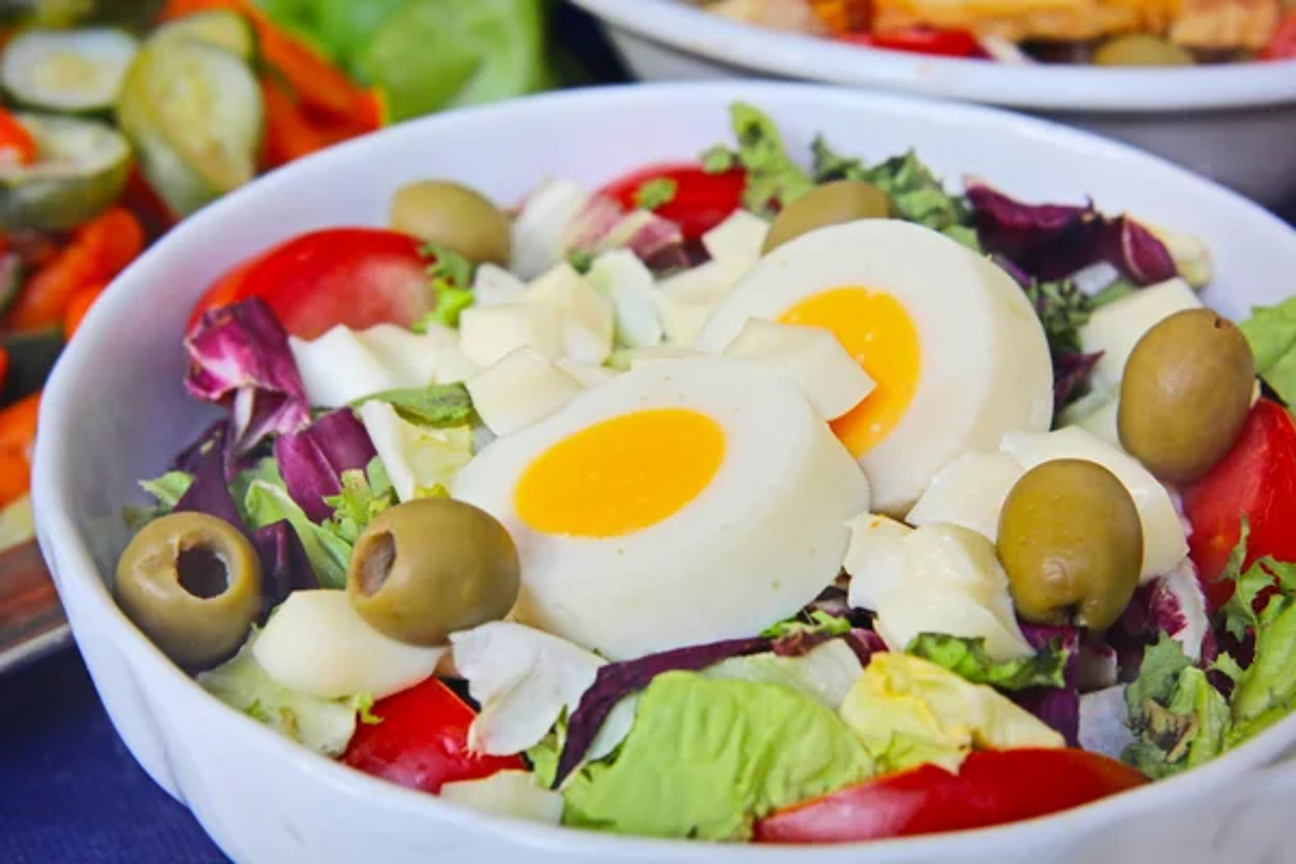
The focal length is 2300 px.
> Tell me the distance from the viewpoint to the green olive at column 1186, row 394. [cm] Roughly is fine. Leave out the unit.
30
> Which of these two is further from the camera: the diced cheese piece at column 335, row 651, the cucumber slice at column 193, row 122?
cucumber slice
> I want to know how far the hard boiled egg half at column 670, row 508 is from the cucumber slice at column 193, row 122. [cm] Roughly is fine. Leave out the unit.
18
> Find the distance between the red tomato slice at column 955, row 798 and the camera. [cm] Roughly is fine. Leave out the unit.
25
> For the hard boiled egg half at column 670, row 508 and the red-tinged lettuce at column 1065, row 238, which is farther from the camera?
red-tinged lettuce
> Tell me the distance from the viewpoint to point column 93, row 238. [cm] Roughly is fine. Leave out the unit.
42
